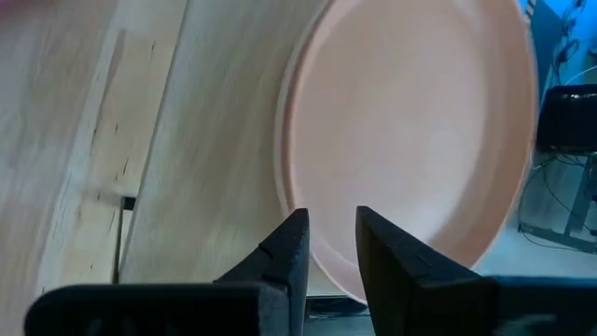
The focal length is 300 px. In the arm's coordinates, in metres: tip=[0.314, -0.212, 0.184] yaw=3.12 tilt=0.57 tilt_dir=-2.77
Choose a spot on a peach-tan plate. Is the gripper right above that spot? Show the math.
Peach-tan plate: at (409, 131)
Where the gripper would land: (206, 161)
Error right in the picture ≈ 0.088 m
Error up in the picture ≈ 0.030 m
Picture right, in the arm's axes = (cos(yaw), sin(yaw)) = (cos(3.12), sin(3.12)) = (-1.000, 0.022)
Picture up, in the arm's axes = (-sin(yaw), cos(yaw)) = (-0.022, -1.000)
Move = error right × picture right + error up × picture up = 0.088 × (-1.000, 0.022) + 0.030 × (-0.022, -1.000) = (-0.089, -0.028) m
Goal = tip + move = (0.314, -0.212) + (-0.089, -0.028) = (0.225, -0.240) m
Length of the move = √((-0.089)² + (-0.028)²) = 0.093 m
Lined up (within 0.02 m)? 0.093 ≥ 0.02, so no
